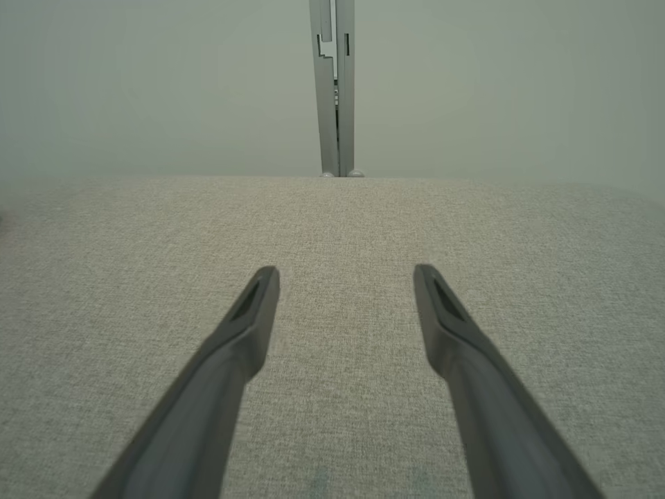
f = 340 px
hey which is further back, the grey post near column 334, row 89 or pixel column 23, row 369
(a) pixel column 23, row 369
(b) the grey post near column 334, row 89
(b)
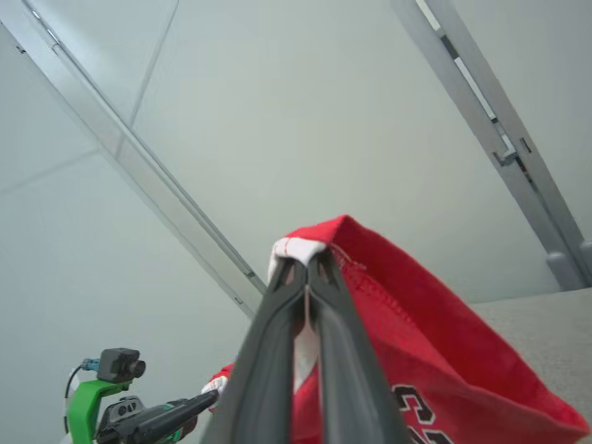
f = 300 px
hey which is further back, pixel column 254, row 160 or pixel column 95, row 129
(a) pixel column 95, row 129
(b) pixel column 254, row 160
(a)
